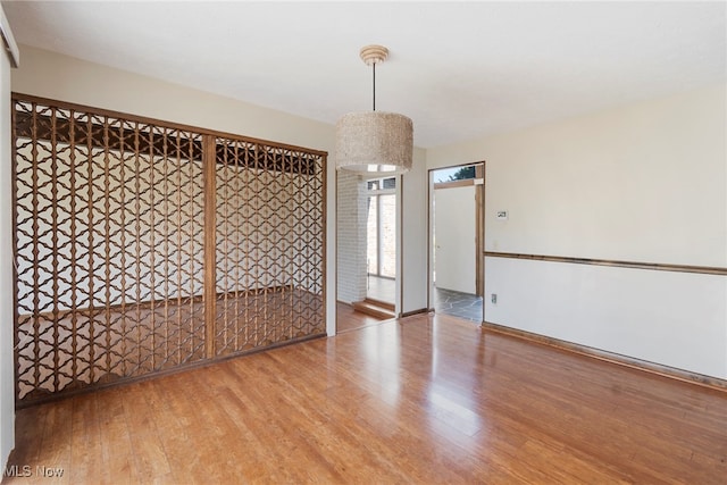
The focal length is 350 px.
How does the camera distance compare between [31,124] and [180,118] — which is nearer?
[31,124]

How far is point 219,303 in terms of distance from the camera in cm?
473

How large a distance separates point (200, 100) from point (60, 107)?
101cm

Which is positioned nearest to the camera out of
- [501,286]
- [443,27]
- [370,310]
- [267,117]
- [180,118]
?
[443,27]

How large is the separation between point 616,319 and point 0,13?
4.92 metres

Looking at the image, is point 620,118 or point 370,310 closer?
point 620,118

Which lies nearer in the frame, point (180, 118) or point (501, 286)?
point (180, 118)

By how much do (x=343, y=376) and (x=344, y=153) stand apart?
6.19ft

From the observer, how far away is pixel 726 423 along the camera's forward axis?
234cm

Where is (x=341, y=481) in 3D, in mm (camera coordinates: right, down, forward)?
(-112, 1201, 1763)

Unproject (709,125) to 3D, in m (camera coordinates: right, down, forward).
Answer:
(2.87, -0.97, 2.90)

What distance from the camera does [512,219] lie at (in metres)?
4.25

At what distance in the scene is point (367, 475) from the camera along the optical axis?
180cm

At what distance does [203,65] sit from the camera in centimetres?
265

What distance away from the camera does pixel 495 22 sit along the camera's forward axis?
2031 mm

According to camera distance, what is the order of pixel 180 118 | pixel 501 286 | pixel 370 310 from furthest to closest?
pixel 370 310
pixel 501 286
pixel 180 118

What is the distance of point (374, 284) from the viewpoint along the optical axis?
7.16 metres

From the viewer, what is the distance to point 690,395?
2727mm

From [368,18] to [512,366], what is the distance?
3.05m

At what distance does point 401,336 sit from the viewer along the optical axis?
412cm

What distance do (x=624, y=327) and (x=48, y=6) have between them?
4981 mm

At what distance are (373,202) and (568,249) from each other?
183 inches

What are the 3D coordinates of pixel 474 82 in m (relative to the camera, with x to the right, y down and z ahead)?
(0.90, -1.31, 2.86)
